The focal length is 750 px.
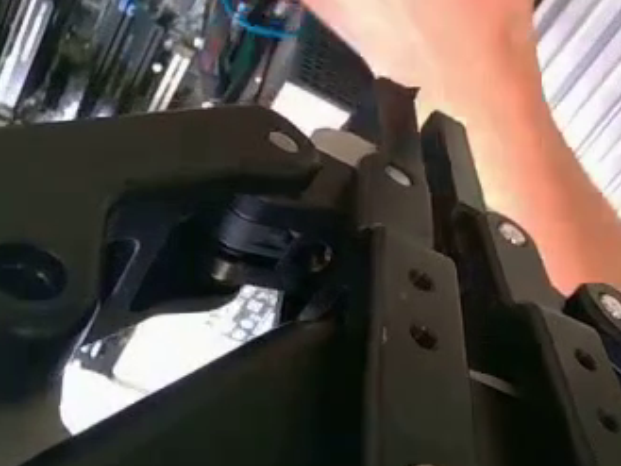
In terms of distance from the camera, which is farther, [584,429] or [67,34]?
[67,34]

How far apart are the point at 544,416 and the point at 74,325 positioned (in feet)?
0.174

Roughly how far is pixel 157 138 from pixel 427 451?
0.053 meters

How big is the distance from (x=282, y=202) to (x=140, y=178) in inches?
0.98

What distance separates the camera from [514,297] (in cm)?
10.8

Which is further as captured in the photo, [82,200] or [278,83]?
[278,83]

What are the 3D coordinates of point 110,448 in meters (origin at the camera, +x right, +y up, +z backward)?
(-0.017, -0.018, -0.067)

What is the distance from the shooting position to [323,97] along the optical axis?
319 millimetres

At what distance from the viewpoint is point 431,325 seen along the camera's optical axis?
8.7 cm

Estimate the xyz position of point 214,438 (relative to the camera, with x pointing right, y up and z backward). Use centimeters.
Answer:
(-0.9, -1.9, -7.2)

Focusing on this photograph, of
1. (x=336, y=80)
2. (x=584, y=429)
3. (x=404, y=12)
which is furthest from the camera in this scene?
(x=336, y=80)

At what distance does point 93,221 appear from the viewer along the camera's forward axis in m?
0.082

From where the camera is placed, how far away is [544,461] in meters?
0.085

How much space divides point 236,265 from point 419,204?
0.030 metres

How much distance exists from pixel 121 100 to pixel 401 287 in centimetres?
42.9

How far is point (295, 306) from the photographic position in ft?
0.376

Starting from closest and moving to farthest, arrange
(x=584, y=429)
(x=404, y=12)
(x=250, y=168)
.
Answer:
(x=584, y=429) → (x=250, y=168) → (x=404, y=12)

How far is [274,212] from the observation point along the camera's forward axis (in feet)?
0.360

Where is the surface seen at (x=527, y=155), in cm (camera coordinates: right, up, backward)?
(7.1, 2.5, -23.9)

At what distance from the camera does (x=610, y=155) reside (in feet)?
1.636

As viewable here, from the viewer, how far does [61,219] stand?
80 millimetres

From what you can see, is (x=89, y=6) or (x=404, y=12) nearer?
(x=404, y=12)

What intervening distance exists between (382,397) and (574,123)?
17.95 inches
